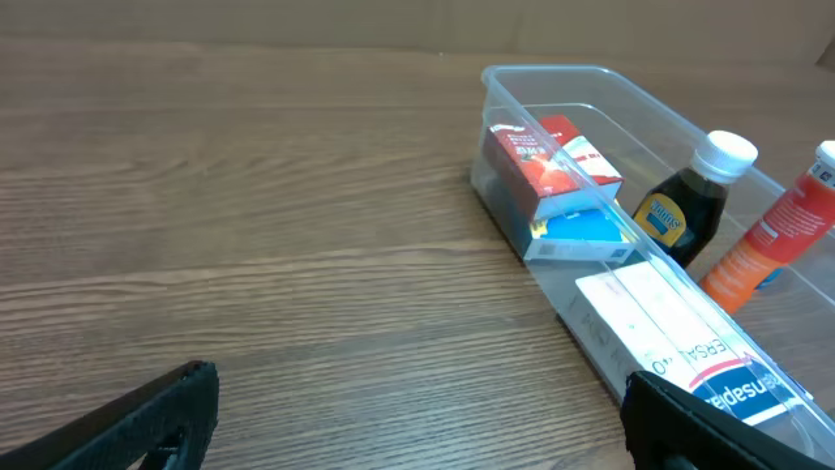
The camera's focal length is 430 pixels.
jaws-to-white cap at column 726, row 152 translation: Right by 184 mm, then up by 7 mm, then forward by 177 mm
